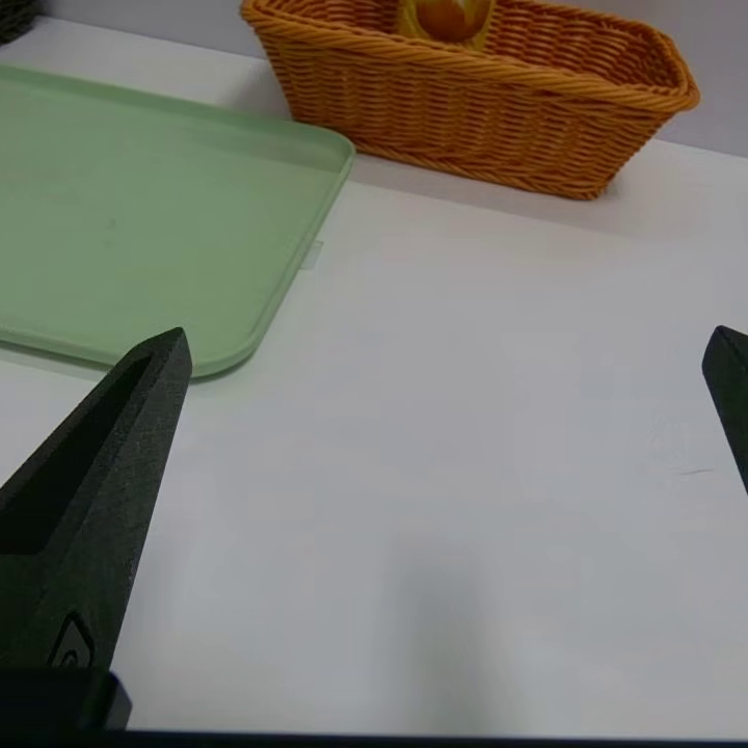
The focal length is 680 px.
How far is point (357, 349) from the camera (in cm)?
31.9
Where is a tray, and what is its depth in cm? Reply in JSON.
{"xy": [55, 214], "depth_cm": 36.6}
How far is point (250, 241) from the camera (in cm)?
37.1
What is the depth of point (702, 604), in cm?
23.8
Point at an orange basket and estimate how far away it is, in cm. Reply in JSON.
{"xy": [531, 112], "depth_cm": 42.0}
